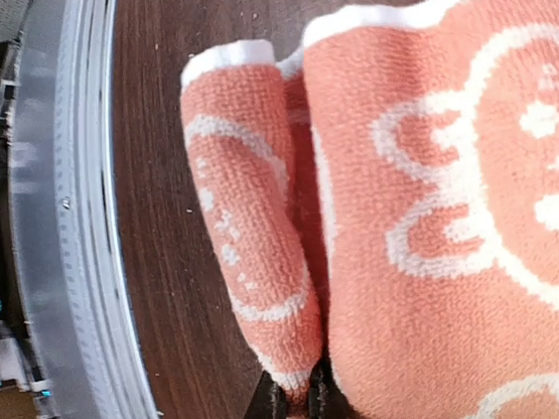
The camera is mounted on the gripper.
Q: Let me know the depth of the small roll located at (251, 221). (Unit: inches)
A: 3.0
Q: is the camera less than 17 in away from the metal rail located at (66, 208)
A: yep
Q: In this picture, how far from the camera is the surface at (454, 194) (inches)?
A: 2.5
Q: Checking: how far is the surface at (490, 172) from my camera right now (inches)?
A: 2.3
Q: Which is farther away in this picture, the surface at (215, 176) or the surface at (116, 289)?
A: surface at (116, 289)
